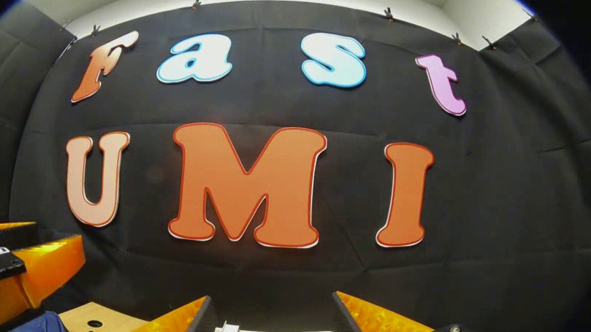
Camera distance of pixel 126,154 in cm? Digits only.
46.8
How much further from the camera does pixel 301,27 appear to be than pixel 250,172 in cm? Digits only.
12.7
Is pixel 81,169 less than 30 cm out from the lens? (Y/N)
N
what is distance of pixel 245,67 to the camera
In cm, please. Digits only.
54.2
